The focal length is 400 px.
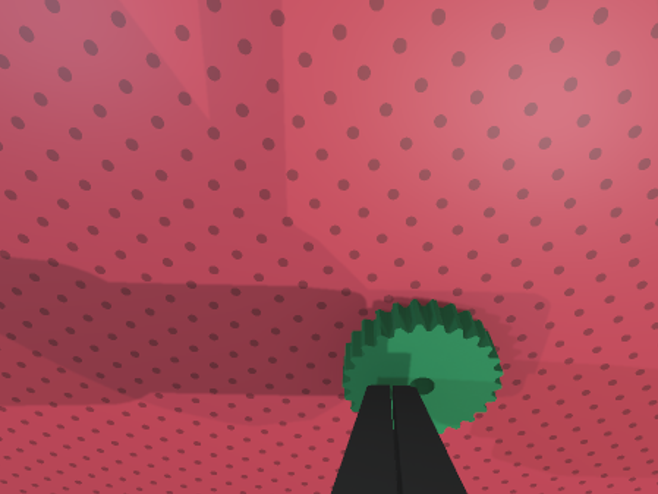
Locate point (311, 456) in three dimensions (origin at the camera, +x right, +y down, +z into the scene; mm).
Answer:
(-7, 90, 167)

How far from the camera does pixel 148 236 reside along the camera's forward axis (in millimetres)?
121

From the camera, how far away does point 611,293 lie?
0.387ft

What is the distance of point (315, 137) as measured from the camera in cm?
10.3

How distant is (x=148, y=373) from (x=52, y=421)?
5.4 cm

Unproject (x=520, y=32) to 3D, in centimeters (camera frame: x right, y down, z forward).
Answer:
(4.2, -4.6, 8.9)

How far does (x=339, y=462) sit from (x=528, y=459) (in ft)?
0.27

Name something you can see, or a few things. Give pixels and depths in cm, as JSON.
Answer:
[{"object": "gear", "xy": [425, 354], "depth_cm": 11.8}]

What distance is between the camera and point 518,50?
91mm

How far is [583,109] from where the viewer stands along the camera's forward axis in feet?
0.31

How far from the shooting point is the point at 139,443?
16.9 centimetres

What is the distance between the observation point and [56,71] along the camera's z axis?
101mm

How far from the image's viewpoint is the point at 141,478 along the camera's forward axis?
0.596 ft
